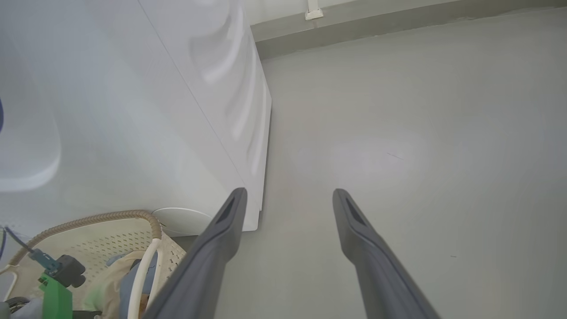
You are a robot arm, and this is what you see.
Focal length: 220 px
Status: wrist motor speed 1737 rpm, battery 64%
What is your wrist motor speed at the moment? 1737 rpm
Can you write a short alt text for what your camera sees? A gripper's two dark fingers point over a bare grey floor, beside a large white appliance and a basket holding fabric.
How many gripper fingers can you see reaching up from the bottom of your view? Two
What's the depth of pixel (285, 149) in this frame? 55.7 centimetres.
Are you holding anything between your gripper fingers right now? No, there is nothing between the gripper fingers.
